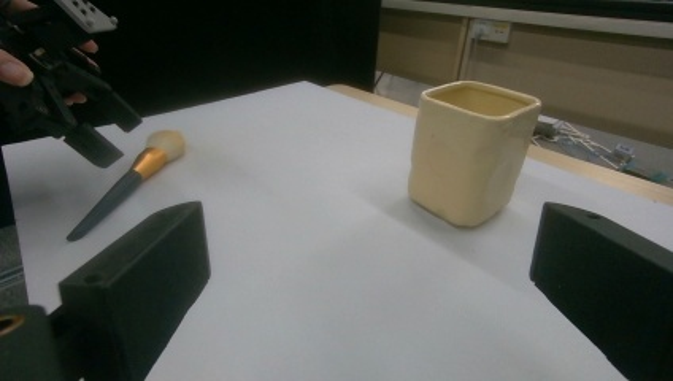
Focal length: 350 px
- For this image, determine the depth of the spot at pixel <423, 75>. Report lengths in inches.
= 70.3
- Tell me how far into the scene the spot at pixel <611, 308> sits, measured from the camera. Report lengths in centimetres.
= 7.2
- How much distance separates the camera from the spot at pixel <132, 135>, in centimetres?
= 47.9
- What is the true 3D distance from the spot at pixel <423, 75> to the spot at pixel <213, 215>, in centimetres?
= 167.9
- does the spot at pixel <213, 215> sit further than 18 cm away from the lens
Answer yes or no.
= Yes
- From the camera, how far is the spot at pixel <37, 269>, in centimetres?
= 27.1
